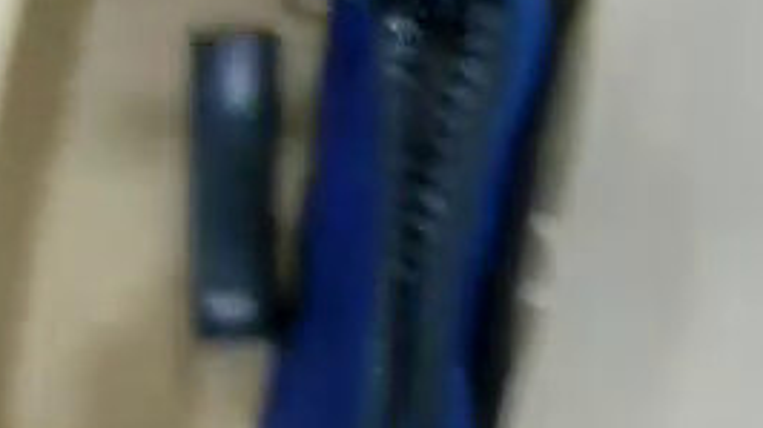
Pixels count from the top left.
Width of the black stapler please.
About 3.0 cm, judging by the image.
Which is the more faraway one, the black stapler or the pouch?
The black stapler sits farther back.
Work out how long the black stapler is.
Around 10.8 cm long.
